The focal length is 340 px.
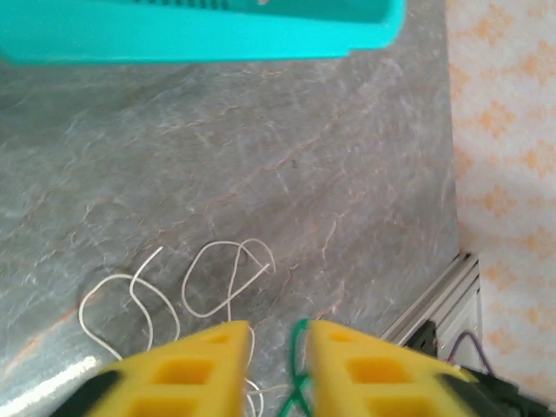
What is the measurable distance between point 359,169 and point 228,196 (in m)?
0.169

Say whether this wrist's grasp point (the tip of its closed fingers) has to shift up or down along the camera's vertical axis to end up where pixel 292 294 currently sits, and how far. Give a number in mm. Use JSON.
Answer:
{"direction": "down", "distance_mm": 40}

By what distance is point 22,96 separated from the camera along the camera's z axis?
0.536 ft

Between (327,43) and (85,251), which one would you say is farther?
(85,251)

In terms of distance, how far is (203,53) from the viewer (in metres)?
0.112

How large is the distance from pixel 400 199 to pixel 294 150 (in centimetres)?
19.8

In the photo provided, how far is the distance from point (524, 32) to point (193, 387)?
64.9 centimetres

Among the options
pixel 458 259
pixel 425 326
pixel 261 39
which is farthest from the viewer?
pixel 458 259

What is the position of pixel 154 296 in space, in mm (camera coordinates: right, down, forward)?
(-75, 55, 215)

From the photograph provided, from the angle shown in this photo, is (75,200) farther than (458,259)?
No

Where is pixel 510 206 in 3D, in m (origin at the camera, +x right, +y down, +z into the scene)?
(0.402, -0.005, 0.575)

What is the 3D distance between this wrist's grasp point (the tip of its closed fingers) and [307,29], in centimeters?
12.1

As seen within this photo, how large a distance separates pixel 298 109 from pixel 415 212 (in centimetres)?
25.1

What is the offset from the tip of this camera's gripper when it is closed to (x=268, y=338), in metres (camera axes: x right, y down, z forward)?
(-0.005, 0.073, 0.192)

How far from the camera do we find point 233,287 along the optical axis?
0.843 ft

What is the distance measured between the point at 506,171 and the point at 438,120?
18.4cm

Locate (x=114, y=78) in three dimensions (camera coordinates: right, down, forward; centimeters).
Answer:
(-9.0, -7.4, 19.1)

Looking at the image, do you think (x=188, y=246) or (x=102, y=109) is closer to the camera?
(x=102, y=109)

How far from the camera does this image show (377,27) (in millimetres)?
178

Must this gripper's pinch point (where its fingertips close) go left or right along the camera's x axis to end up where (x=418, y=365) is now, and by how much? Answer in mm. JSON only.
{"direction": "right", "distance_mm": 27}

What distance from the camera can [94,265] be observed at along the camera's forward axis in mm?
190

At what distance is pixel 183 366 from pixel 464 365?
2.334 ft

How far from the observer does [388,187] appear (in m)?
0.403

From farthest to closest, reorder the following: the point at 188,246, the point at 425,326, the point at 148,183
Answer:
1. the point at 425,326
2. the point at 188,246
3. the point at 148,183

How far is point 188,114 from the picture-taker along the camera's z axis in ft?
0.732

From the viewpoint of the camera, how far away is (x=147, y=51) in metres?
0.099

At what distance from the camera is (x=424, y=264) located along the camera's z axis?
482 mm
